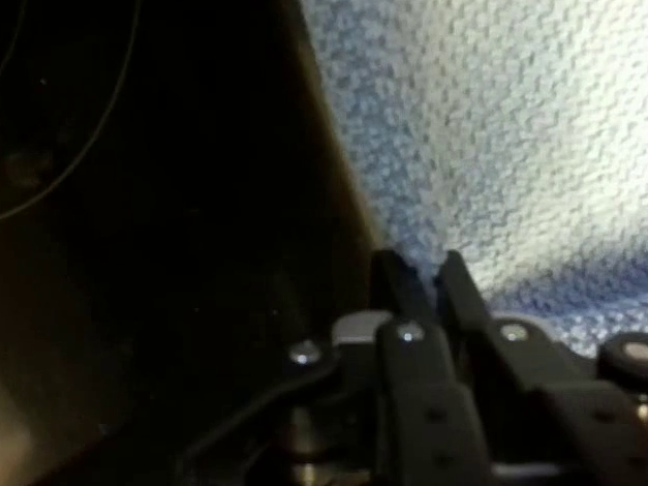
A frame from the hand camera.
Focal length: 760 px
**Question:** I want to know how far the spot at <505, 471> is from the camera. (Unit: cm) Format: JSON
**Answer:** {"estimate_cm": 10.0}

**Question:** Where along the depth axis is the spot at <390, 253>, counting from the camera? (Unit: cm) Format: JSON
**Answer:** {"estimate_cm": 16.6}

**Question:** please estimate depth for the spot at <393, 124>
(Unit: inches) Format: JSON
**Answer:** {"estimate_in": 6.3}

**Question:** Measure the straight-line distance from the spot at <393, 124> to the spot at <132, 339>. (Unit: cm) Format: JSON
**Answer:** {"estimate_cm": 69.6}

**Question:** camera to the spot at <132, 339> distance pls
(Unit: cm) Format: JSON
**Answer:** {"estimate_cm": 80.7}

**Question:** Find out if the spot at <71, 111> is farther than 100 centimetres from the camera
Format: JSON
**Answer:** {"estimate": false}

